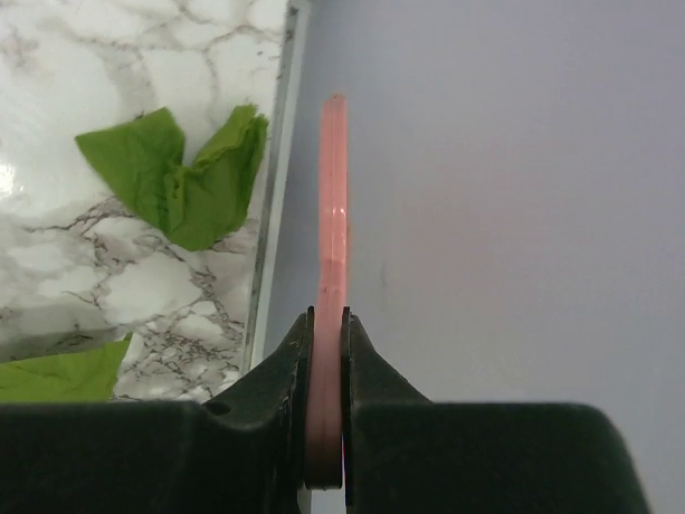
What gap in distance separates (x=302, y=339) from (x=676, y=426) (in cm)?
17.8

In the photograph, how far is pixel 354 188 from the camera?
306mm

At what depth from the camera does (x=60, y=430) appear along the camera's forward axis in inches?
1.48

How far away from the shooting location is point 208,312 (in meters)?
0.296

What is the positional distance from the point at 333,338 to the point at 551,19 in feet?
0.681

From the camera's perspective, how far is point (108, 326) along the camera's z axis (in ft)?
0.814

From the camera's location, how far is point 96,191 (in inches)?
9.17

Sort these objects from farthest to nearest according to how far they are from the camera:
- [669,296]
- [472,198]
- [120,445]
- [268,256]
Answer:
1. [268,256]
2. [472,198]
3. [669,296]
4. [120,445]

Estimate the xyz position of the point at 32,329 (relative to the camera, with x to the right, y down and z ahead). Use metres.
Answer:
(-0.157, 0.037, 0.221)

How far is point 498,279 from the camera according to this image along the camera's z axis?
238mm

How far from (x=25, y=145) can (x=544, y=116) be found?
25.5 cm

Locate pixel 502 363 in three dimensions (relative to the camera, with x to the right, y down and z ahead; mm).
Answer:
(87, 58, 236)

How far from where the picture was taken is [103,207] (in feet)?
0.775

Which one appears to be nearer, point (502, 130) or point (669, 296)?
point (669, 296)

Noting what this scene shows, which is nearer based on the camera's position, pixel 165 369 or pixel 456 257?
pixel 456 257

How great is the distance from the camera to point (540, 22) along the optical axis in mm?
226

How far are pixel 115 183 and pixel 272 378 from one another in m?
0.194

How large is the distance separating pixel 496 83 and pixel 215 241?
0.639 ft

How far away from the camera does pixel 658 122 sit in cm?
19.1

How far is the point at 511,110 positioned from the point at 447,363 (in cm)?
14.7

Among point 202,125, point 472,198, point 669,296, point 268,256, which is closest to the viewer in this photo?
point 669,296

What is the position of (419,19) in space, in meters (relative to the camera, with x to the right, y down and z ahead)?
(0.048, -0.148, 0.274)

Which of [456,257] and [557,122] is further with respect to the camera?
[456,257]
